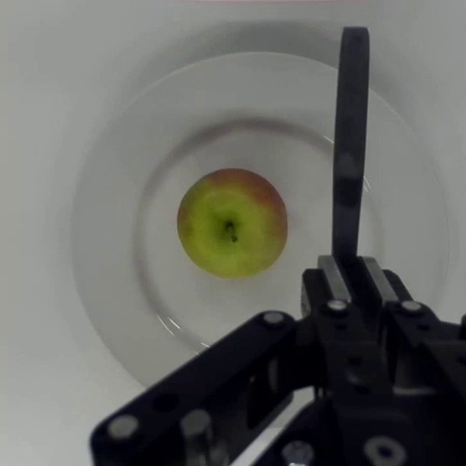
Quick question, how long is the dark handle @ (350, 123) in cm?
=> 8.4
In this picture, how far from the camera is the plate @ (112, 226) in cm?
=> 31.1
The dark handle @ (350, 123) — how wide is it in reality in cm?
=> 1.2
